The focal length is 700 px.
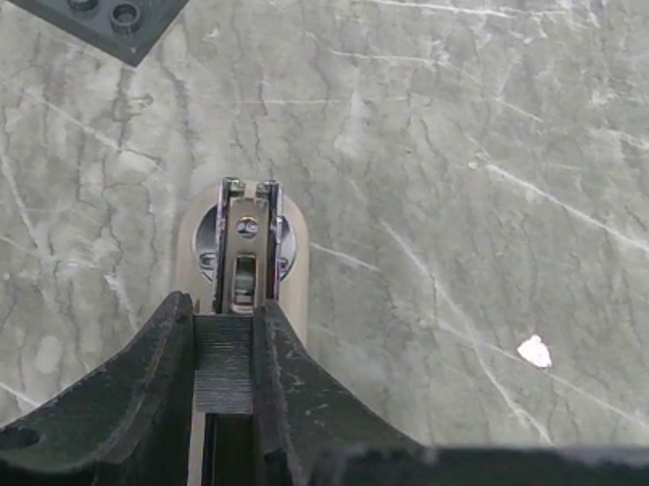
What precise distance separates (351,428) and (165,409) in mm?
25

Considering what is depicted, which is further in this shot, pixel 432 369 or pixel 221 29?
pixel 221 29

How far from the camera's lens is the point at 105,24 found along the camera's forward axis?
0.680 ft

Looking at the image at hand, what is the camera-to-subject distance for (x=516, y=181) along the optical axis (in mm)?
221

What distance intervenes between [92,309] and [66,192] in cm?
3.6

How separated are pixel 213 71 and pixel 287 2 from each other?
0.038 meters

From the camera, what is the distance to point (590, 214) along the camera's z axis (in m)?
0.221

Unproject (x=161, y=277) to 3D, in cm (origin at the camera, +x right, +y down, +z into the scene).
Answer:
(-4.6, 1.0, 19.1)

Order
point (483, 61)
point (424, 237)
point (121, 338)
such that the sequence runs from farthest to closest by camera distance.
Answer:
point (483, 61)
point (424, 237)
point (121, 338)

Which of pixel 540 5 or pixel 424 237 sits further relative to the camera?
pixel 540 5

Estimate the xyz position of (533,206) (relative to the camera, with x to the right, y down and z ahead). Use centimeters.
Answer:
(6.3, -1.1, 21.9)

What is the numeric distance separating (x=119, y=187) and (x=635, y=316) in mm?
155

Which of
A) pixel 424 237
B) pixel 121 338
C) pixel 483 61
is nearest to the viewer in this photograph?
pixel 121 338

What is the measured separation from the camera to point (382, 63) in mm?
229

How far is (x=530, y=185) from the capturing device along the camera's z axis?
22.1 centimetres

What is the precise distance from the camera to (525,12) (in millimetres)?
246

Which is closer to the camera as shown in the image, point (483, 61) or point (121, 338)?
point (121, 338)

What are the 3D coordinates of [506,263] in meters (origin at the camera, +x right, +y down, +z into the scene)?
(0.053, 0.006, 0.211)

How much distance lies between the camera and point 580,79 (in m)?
0.239

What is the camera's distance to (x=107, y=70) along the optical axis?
0.693ft

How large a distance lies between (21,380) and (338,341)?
3.35 inches

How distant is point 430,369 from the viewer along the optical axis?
0.195 m

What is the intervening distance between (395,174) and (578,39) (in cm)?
8.7
